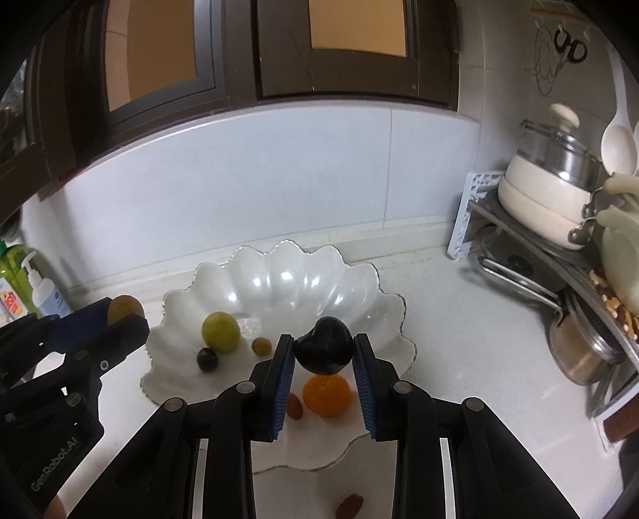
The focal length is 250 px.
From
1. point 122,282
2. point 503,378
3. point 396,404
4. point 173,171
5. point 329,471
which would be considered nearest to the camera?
point 396,404

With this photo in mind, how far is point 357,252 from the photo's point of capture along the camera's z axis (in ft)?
1.308

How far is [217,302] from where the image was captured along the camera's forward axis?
0.307m

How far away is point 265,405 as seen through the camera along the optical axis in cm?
7.3

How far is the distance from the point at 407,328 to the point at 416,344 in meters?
0.026

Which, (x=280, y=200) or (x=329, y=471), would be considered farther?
(x=280, y=200)

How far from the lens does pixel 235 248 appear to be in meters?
0.356

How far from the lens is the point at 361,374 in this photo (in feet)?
0.308

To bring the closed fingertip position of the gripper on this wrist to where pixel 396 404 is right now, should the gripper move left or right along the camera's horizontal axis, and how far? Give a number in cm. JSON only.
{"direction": "right", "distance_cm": 2.3}

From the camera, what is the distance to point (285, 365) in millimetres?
95

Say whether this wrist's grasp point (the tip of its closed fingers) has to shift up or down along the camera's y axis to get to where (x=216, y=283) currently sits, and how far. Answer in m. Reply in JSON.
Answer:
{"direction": "up", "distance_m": 0.025}

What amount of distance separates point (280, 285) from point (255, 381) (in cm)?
25.1

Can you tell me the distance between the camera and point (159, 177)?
0.834 ft

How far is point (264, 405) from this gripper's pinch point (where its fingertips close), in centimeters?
6.1

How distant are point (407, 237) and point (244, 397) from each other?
39.0 centimetres

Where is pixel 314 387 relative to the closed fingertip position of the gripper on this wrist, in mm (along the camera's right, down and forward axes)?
(-9, 65, 78)

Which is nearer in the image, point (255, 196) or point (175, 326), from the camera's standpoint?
point (175, 326)

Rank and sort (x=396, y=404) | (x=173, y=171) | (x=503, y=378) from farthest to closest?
(x=173, y=171) > (x=503, y=378) > (x=396, y=404)

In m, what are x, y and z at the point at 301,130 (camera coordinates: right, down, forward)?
(-0.027, -0.182, 0.271)

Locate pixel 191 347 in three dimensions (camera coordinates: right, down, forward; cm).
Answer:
(-16.0, 8.8, 25.9)

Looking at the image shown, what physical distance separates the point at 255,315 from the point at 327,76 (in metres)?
0.363

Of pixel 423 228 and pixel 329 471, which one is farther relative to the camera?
pixel 423 228

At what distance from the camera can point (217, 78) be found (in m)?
0.290

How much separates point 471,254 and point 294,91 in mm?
420

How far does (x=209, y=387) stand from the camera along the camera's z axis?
233 millimetres

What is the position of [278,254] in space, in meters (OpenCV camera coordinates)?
(-0.061, -0.027, 0.332)
